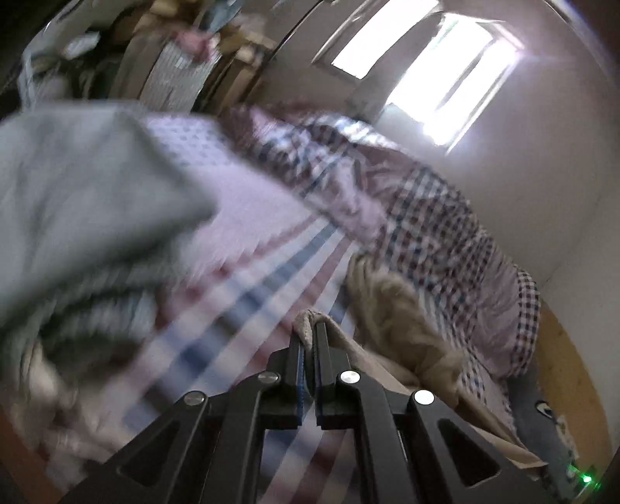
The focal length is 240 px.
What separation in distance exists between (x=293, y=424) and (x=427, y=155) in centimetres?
137.2

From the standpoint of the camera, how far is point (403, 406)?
6.5cm

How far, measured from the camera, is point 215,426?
61 mm

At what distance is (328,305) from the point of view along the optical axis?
0.354 meters

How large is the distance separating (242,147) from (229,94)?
72.2cm

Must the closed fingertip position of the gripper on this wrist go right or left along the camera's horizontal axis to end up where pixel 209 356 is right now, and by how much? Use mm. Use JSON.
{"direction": "left", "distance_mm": 81}

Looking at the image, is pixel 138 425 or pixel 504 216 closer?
pixel 138 425

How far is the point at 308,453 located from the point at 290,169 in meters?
0.621

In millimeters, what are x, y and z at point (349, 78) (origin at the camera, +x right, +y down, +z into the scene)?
(249, -1071, 1005)

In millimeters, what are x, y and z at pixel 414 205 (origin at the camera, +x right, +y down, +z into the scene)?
(382, -221, 751)

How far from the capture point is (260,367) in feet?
0.662

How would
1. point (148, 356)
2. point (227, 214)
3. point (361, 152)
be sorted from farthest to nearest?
point (361, 152), point (227, 214), point (148, 356)

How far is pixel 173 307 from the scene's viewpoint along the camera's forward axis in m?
0.191

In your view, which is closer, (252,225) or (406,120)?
(252,225)

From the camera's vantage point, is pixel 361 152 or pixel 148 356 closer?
pixel 148 356

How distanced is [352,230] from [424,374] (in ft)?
1.351

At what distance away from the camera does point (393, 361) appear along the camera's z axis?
0.314 meters

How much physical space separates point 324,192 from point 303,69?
1.042m

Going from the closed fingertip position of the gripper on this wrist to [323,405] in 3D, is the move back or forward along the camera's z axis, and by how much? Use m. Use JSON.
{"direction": "back", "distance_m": 0.061}

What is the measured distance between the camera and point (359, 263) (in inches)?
17.49

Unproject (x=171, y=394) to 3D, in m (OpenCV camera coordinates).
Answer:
(-0.102, 0.095, 0.143)

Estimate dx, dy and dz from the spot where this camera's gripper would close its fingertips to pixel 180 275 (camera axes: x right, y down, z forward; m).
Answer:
(-0.097, -0.030, 0.038)

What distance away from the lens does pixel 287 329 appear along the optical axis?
0.824 ft

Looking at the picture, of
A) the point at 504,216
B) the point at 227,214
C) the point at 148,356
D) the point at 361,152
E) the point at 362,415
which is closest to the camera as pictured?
the point at 362,415

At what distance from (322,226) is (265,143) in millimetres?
294

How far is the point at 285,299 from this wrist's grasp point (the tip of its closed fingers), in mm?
166

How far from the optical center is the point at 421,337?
1.021 feet
